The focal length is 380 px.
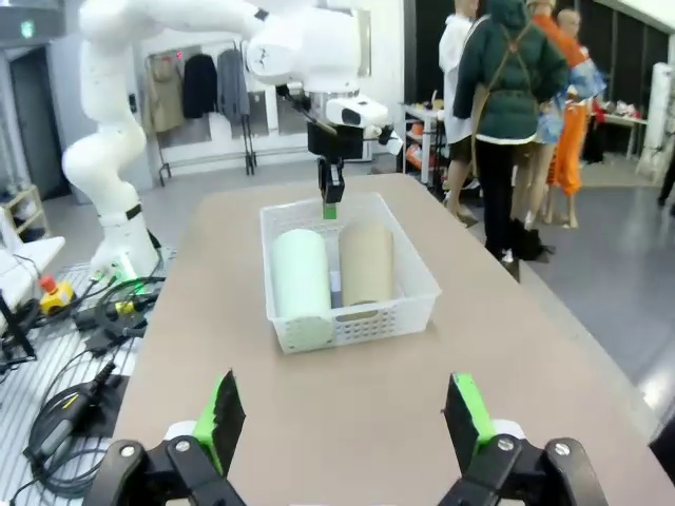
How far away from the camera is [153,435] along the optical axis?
365 mm

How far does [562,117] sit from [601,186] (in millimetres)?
2217

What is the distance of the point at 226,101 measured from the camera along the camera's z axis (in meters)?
3.361

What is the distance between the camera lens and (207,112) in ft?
11.364

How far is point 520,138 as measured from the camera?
169.0 cm

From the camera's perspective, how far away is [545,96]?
5.554ft

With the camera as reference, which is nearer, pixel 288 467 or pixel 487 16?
pixel 288 467

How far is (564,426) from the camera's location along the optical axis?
1.134 feet

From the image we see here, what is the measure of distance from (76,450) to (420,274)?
61.4cm

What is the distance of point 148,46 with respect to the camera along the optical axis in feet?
10.073

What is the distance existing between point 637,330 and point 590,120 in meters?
3.464

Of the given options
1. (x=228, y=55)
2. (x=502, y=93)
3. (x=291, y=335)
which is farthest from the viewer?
(x=228, y=55)

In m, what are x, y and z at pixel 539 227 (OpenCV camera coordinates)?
(1.508, -0.298, 2.612)

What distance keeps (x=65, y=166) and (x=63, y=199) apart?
13.924ft

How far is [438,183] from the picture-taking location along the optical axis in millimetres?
3020

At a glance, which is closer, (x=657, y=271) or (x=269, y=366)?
(x=269, y=366)

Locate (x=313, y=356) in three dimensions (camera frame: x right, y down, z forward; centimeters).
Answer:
(-3.2, 11.3, 47.2)

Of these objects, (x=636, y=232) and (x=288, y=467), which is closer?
(x=288, y=467)

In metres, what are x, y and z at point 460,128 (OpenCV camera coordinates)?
(0.716, -0.820, 2.092)

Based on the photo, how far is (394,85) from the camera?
3736 millimetres

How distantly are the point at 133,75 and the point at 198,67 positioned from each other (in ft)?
2.205

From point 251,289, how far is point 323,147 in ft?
0.819

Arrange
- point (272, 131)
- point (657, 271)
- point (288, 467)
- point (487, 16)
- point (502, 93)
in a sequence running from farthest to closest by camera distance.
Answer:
1. point (272, 131)
2. point (657, 271)
3. point (502, 93)
4. point (487, 16)
5. point (288, 467)
